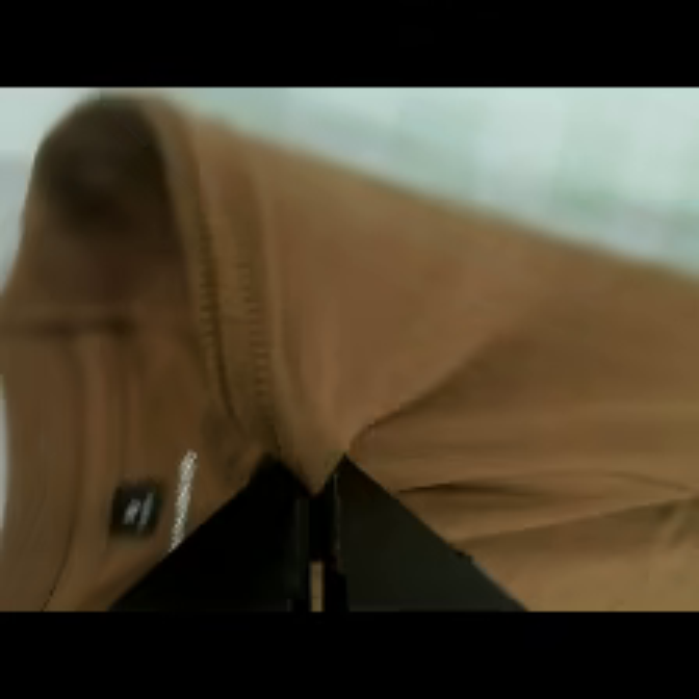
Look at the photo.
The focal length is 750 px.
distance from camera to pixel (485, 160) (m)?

~0.264 m.

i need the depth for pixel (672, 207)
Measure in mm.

~325 mm.

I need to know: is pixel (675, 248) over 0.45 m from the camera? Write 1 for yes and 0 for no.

0

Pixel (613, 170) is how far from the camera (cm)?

~29.9 cm.

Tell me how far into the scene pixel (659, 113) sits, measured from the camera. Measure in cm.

~30.3 cm.

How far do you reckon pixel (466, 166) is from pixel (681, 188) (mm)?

~123 mm.

